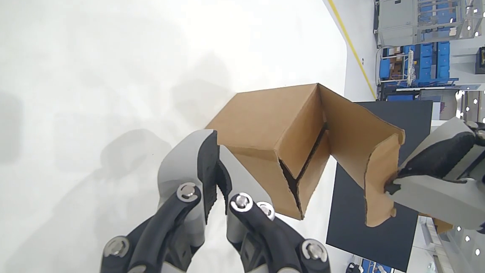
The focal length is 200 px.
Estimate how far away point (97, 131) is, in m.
0.120
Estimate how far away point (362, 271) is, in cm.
444.6
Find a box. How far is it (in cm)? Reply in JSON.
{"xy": [284, 134], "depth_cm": 12.9}
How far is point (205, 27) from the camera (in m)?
0.173
